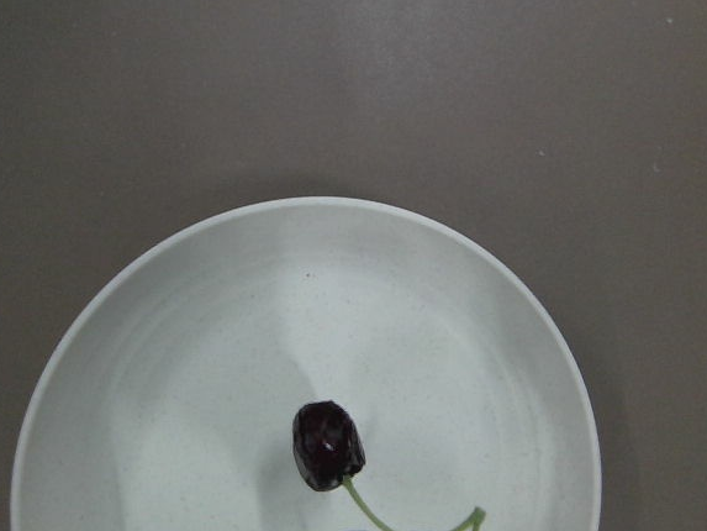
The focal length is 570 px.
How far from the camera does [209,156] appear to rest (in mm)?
223

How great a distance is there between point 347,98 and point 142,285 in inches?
4.33

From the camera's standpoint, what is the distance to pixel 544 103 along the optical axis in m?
0.247

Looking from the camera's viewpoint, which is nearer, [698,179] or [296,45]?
[296,45]

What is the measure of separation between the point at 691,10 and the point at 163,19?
0.766 ft

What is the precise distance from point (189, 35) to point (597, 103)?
17.6 centimetres

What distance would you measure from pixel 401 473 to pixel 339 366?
48 millimetres

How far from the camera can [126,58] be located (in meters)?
0.221

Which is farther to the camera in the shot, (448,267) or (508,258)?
(508,258)

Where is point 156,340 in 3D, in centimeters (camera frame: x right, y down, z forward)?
(-7.3, 2.8, 21.0)

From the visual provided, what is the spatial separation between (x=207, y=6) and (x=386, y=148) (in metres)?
0.092

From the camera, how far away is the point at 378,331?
226 mm

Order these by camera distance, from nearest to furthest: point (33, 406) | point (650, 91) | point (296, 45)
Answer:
1. point (33, 406)
2. point (296, 45)
3. point (650, 91)

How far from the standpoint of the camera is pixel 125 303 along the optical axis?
0.641ft

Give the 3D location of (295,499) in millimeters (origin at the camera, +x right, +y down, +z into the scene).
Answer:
(-22, 88, 217)

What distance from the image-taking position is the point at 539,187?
244 mm

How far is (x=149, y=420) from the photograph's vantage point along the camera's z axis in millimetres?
210

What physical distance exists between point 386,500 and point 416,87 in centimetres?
16.7

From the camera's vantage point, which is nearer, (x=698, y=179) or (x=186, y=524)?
(x=186, y=524)

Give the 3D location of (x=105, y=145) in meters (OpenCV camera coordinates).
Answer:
(-0.096, -0.047, 0.217)

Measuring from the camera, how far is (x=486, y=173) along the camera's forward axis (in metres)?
0.241

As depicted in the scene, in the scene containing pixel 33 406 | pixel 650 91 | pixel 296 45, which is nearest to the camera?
pixel 33 406

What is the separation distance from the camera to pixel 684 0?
0.854 ft
